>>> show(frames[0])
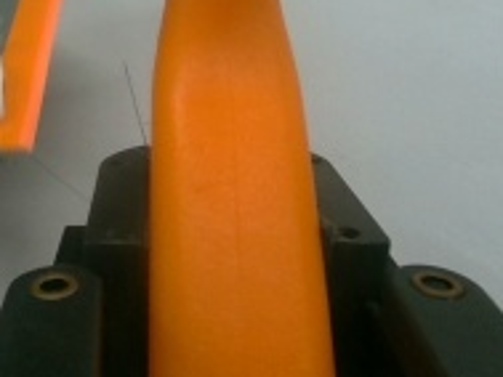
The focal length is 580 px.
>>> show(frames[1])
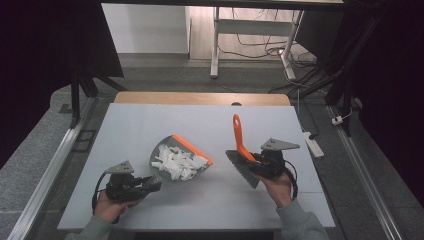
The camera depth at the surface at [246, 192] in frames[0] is 7.8 centimetres.
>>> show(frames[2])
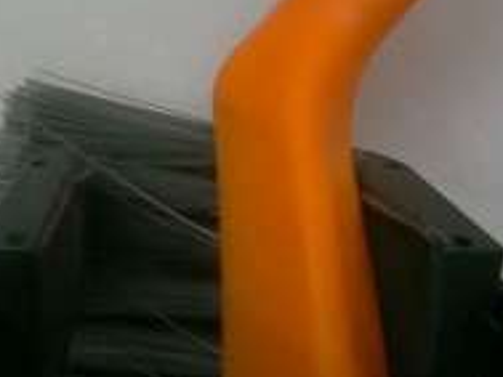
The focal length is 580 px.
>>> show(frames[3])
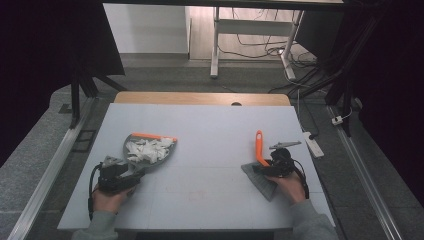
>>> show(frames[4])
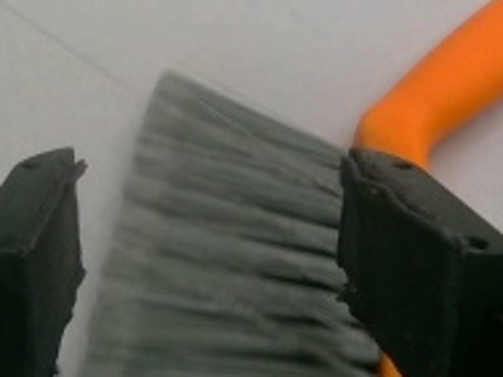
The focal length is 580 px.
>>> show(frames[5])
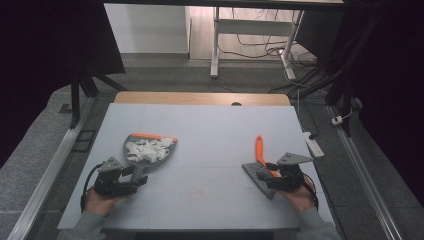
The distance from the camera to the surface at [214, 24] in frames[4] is 20.4 centimetres.
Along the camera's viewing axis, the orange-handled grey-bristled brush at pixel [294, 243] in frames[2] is 8.1 centimetres out.
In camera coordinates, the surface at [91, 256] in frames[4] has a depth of 15.8 centimetres.
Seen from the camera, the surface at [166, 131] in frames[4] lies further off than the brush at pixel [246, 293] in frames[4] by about 2.4 centimetres.
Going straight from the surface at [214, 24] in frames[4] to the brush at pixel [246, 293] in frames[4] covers 9.9 centimetres.
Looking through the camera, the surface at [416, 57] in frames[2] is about 12.8 centimetres away.
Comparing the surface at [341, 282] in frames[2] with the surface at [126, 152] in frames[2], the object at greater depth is the surface at [126, 152] in frames[2].
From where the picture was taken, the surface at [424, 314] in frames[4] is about 7.9 centimetres away.
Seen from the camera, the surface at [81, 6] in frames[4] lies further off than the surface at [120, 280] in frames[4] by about 5.2 centimetres.
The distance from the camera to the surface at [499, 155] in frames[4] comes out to 18.0 centimetres.
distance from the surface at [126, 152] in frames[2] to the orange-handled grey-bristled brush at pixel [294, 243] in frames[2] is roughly 4.5 centimetres
